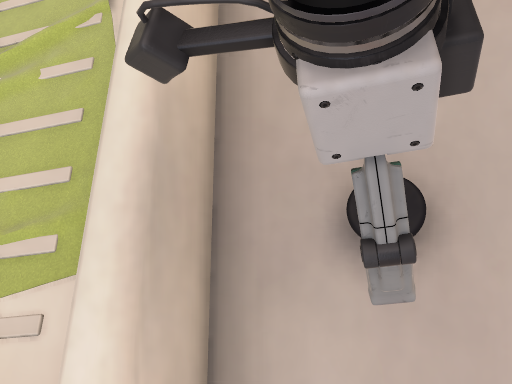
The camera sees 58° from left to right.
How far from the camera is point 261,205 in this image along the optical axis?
0.393 metres

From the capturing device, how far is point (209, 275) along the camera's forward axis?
0.367m

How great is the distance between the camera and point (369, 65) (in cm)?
16.9

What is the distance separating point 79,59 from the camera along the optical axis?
18.97 inches

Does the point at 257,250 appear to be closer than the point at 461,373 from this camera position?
No

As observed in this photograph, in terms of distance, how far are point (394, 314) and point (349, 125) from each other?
185mm

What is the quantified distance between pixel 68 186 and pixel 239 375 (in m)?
0.216

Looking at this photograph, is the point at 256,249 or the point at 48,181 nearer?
the point at 256,249

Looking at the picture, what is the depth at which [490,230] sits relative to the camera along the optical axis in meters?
0.334

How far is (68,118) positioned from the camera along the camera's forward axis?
1.448ft

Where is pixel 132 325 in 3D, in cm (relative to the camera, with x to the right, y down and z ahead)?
(-6.5, 7.0, 24.3)

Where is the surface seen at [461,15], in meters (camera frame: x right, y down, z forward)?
(0.082, -0.071, 0.186)

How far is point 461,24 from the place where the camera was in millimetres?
184

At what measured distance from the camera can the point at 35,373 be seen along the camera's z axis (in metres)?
0.332

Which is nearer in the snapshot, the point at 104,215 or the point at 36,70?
the point at 104,215

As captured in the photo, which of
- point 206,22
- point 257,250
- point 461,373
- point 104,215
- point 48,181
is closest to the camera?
point 104,215

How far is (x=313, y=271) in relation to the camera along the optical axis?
35.4 centimetres

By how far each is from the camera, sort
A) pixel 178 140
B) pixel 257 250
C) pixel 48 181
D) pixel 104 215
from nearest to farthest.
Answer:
pixel 104 215
pixel 178 140
pixel 257 250
pixel 48 181

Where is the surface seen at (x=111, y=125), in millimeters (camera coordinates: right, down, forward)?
(-93, -43, 299)

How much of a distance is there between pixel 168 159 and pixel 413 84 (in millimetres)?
192

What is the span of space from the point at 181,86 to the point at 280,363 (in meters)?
0.221

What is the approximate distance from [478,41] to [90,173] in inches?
12.68

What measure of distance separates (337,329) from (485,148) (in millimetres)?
182
